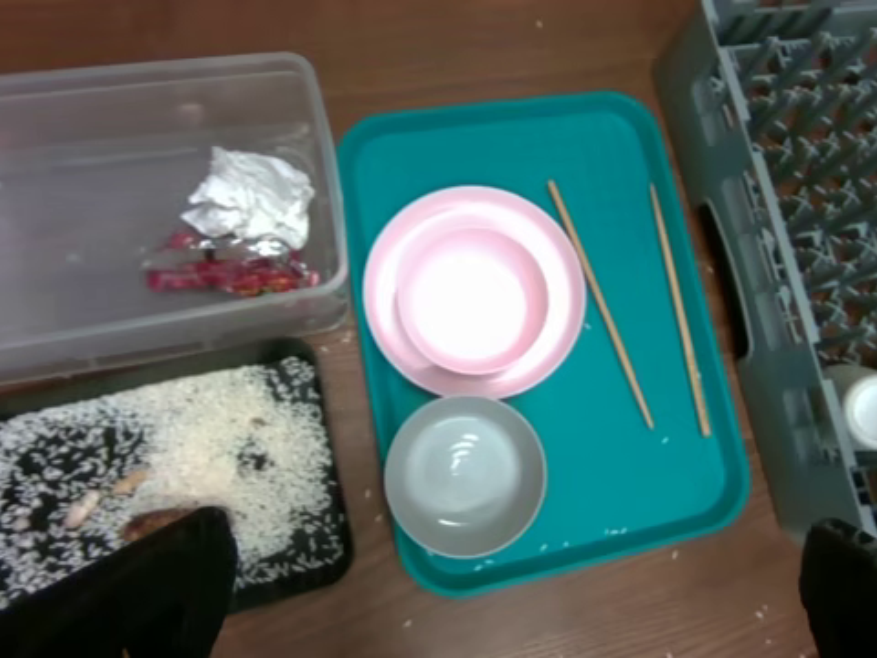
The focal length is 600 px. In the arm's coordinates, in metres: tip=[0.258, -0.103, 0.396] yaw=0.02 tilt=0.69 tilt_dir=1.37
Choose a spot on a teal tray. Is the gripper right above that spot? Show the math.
Teal tray: at (647, 487)
Where the gripper would land: (431, 477)
Offset right in the image ≈ 0.186 m
Offset up in the image ≈ -0.008 m
Image right, in the arm's axes = (cos(yaw), sin(yaw)) = (cos(0.02), sin(0.02)) = (1.000, 0.020)
Image up, in the arm's axes = (-sin(yaw), cos(yaw)) = (-0.020, 1.000)
Move = offset right * image right + offset up * image up = 0.186 * (1.000, 0.020) + (-0.008) * (-0.020, 1.000) = (0.186, -0.004) m
Target = tip + move = (0.258, -0.103) + (0.186, -0.004) = (0.444, -0.107) m
Distance to move = sqrt(0.186^2 + (-0.004)^2) = 0.186 m
Lined up (within 0.02 m)? 0.186 >= 0.02, so no
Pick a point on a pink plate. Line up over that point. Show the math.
Pink plate: at (459, 209)
Where the gripper would land: (431, 477)
Offset right in the image ≈ 0.015 m
Offset up in the image ≈ 0.226 m
Image right, in the arm's axes = (cos(yaw), sin(yaw)) = (cos(0.02), sin(0.02)) = (1.000, 0.020)
Image up, in the arm's axes = (-sin(yaw), cos(yaw)) = (-0.020, 1.000)
Move = offset right * image right + offset up * image up = 0.015 * (1.000, 0.020) + 0.226 * (-0.020, 1.000) = (0.010, 0.226) m
Target = tip + move = (0.258, -0.103) + (0.010, 0.226) = (0.268, 0.123) m
Distance to move = sqrt(0.010^2 + 0.226^2) = 0.226 m
Lined up before moving (within 0.02 m)? 0.226 >= 0.02, so no
